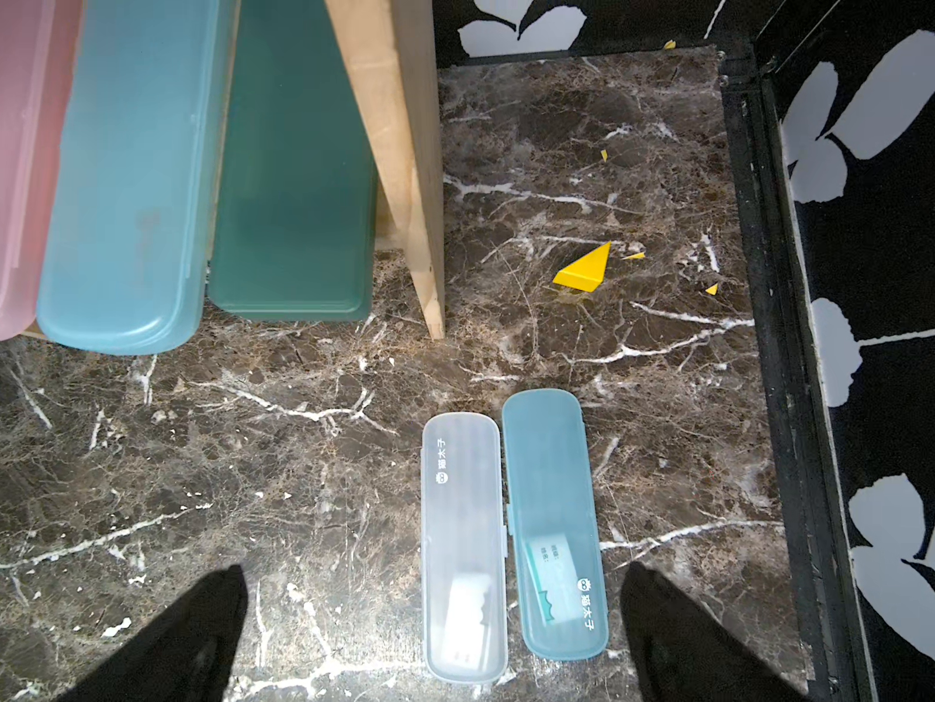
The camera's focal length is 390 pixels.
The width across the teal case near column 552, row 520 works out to 8 centimetres.
